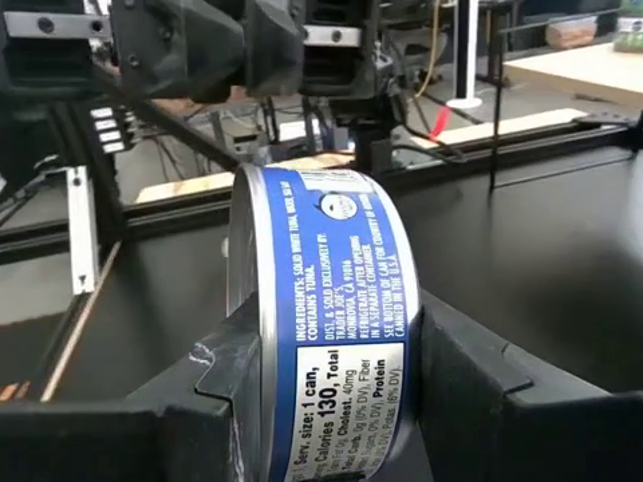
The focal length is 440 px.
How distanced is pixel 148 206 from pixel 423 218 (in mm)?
368

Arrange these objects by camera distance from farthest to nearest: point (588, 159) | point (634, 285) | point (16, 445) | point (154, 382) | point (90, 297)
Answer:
point (588, 159)
point (90, 297)
point (634, 285)
point (154, 382)
point (16, 445)

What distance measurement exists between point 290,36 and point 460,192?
442 mm

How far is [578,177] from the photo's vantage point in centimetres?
54.6

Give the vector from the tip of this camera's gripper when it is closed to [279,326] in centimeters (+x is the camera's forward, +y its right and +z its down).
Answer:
(-2.9, -1.5, -0.2)

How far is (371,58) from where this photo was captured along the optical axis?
25.2 cm

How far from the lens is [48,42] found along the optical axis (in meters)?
0.19

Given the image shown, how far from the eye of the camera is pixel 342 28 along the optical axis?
0.24 meters

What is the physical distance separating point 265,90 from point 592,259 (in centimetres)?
35.3

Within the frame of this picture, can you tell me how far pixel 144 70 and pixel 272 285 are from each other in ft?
0.50

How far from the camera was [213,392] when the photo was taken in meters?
0.06

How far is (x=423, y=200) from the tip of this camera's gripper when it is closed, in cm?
45.9

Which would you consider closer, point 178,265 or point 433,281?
point 433,281

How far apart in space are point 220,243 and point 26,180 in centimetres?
368.3

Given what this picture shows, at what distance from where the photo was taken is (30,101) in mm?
189

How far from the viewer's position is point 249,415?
7.1 centimetres

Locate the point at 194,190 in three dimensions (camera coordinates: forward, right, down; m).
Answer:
(0.660, -0.194, -0.077)

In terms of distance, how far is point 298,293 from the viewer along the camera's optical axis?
0.08 metres

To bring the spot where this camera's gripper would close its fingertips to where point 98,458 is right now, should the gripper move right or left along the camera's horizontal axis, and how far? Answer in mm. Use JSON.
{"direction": "left", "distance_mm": 25}

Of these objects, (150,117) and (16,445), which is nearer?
(16,445)

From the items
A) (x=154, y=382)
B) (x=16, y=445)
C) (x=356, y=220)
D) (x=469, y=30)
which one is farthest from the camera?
(x=469, y=30)

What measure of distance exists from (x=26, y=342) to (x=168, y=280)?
0.14 metres

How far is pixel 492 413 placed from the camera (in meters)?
0.06

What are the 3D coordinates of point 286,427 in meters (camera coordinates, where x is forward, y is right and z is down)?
(0.083, -0.007, 0.035)

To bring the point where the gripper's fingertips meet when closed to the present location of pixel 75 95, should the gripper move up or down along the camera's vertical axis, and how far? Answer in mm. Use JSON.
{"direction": "up", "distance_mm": 85}

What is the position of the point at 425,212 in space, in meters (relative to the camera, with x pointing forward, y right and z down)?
(0.522, 0.122, -0.035)

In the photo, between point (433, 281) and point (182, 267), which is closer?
point (433, 281)
